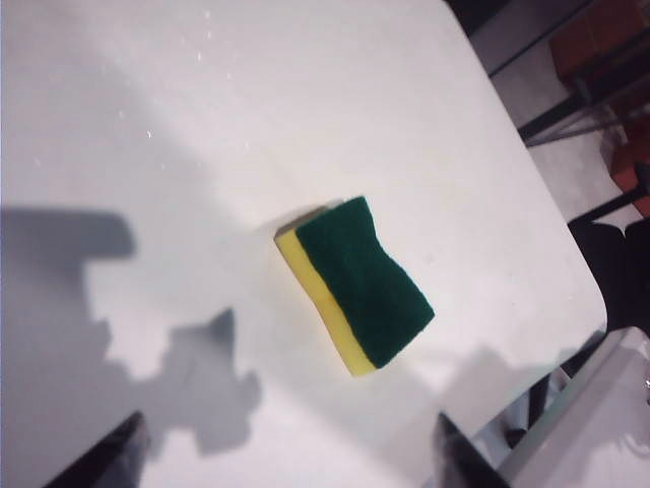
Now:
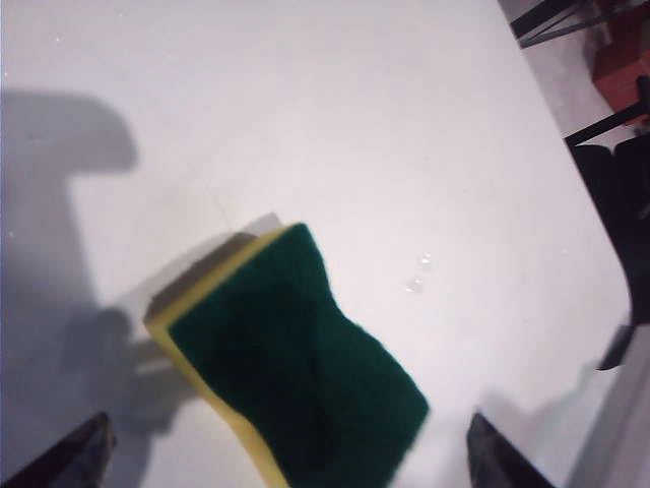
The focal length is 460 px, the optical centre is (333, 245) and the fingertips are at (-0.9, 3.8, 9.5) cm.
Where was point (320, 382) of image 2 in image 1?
[368, 280]
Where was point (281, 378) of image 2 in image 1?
[347, 272]
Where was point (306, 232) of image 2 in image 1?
[364, 201]
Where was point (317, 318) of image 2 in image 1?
[368, 248]
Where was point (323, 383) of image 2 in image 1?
[370, 281]
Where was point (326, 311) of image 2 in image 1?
[373, 245]
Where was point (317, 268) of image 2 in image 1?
[369, 221]
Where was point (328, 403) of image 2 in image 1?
[372, 292]
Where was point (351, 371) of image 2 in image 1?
[386, 280]
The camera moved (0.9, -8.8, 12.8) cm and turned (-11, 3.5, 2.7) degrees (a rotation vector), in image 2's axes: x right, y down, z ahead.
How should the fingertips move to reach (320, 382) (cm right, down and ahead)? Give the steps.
In image 1: (368, 280)
Lens distortion: small
Without the rotation = (368, 280) rotated by (11, -3.5, -2.7) degrees = (339, 190)
Parallax in y = 190 - 382 = -192 px
Pixels from centre = 190 - 245 = -55 px
Depth = (focal length * move down - pixels from centre * move ahead) / parallax = (460 * (-8.8) - (-55) * 12.8) / (-192) = (-4048 - (-704)) / (-192) = -3344 / (-192) = 17.4 cm
Right of the camera = (x - centre x) * depth / focal length = (320 - 333) * 17.4 / 460 = -0.5 cm
Down from the camera = (y - centre y) * depth / focal length = (382 - 245) * 17.4 / 460 = 5.2 cm
Offset = (right, down, depth) - fingertips = (-0.5, 5.2, 17.4) - (-0.9, 3.8, 9.5) = (0.4, 1.4, 7.9) cm
Would closing now pinch that exact spot? no
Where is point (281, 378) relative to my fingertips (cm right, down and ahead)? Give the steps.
In image 1: (347, 272)
Lens distortion: small
Without the rotation = (347, 272) rotated by (11, -3.5, -2.7) degrees = (318, 183)
Parallax in y = 183 - 378 = -195 px
Pixels from centre = 183 - 245 = -62 px
Depth = (focal length * move down - pixels from centre * move ahead) / parallax = (460 * (-8.8) - (-62) * 12.8) / (-195) = (-4048 - (-793.6)) / (-195) = -3254.4 / (-195) = 16.7 cm
Right of the camera = (x - centre x) * depth / focal length = (281 - 333) * 16.7 / 460 = -1.9 cm
Down from the camera = (y - centre y) * depth / focal length = (378 - 245) * 16.7 / 460 = 4.8 cm
Offset = (right, down, depth) - fingertips = (-1.9, 4.8, 16.7) - (-0.9, 3.8, 9.5) = (-1.0, 1.0, 7.2) cm
Would closing now pinch that exact spot? no
